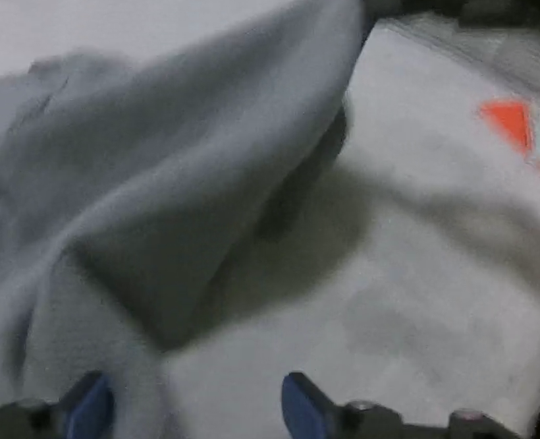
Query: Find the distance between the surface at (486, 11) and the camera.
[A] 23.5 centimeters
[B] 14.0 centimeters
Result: A
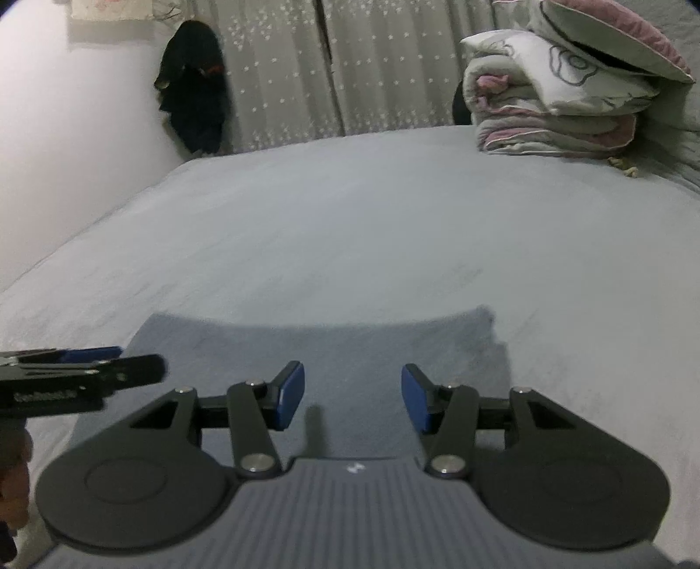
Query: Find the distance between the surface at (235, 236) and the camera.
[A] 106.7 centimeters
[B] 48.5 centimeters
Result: B
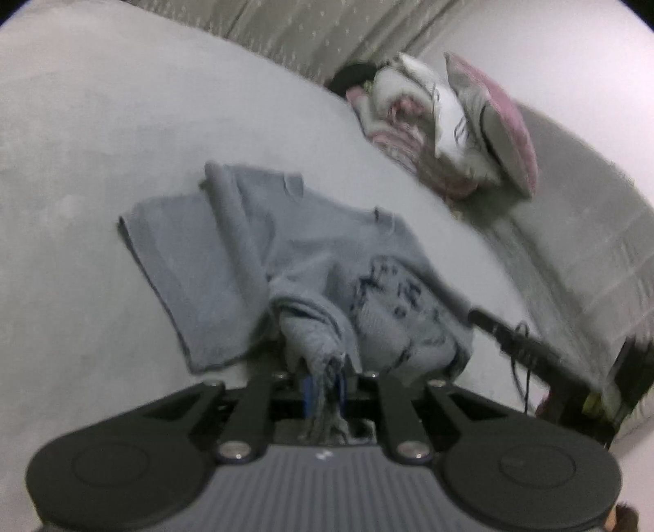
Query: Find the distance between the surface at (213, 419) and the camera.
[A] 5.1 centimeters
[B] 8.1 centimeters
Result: B
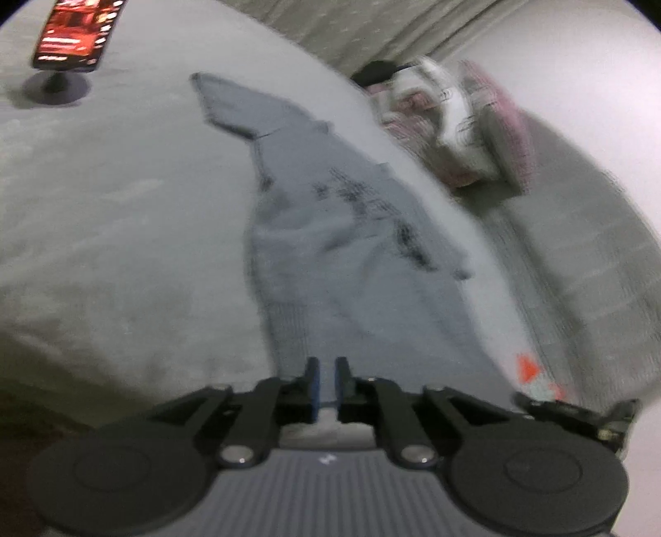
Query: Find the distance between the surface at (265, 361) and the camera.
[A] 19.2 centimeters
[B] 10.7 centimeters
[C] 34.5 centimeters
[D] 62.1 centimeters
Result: A
